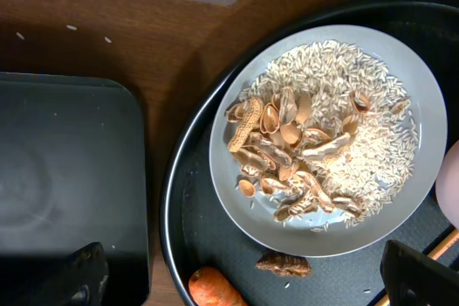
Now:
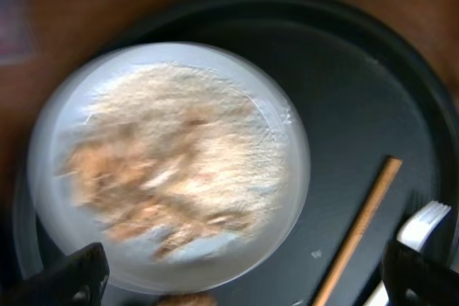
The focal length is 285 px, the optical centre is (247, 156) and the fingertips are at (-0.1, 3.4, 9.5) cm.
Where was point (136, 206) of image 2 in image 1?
[284, 167]
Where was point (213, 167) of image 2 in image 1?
[358, 152]
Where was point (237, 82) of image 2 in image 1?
[403, 81]
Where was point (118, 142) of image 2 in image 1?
[290, 105]
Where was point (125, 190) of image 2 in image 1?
[282, 150]
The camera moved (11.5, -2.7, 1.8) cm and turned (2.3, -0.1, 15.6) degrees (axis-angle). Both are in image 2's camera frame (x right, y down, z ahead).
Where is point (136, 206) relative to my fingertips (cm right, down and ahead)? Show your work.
In image 1: (284, 167)
Lens distortion: small
Without the rotation = (284, 167) rotated by (-2.3, 0.1, -15.6) degrees = (288, 168)
Shift in x = 288 - 136 = 152 px
Pixels from centre = 288 - 247 = 41 px
Depth = (focal length × move right - pixels from centre × move ahead) / shift = (285 × 11.5 - 41 × 1.8) / 152 = (3277.5 - 73.8) / 152 = 3203.7 / 152 = 21.1 cm
Right of the camera = (x - centre x) × depth / focal length = (136 - 247) × 21.1 / 285 = -8.2 cm
Down from the camera = (y - centre y) × depth / focal length = (206 - 156) × 21.1 / 285 = 3.7 cm
Offset = (right, down, depth) - fingertips = (-8.2, 3.7, 21.1) - (-0.1, 3.4, 9.5) = (-8.1, 0.3, 11.6) cm
Between the fingers? no
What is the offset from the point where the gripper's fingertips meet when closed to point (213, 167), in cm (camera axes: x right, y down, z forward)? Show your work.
In image 1: (358, 152)
Lens distortion: small
Without the rotation = (358, 152) rotated by (-2.3, 0.1, -15.6) degrees = (355, 134)
Shift in x = 355 - 213 = 142 px
Pixels from centre = 355 - 247 = 108 px
Depth = (focal length × move right - pixels from centre × move ahead) / shift = (285 × 11.5 - 108 × 1.8) / 142 = (3277.5 - 194.4) / 142 = 3083.1 / 142 = 21.7 cm
Right of the camera = (x - centre x) × depth / focal length = (213 - 247) × 21.7 / 285 = -2.6 cm
Down from the camera = (y - centre y) × depth / focal length = (167 - 156) × 21.7 / 285 = 0.8 cm
Offset = (right, down, depth) - fingertips = (-2.6, 0.8, 21.7) - (-0.1, 3.4, 9.5) = (-2.5, -2.6, 12.2) cm
Between the fingers? no
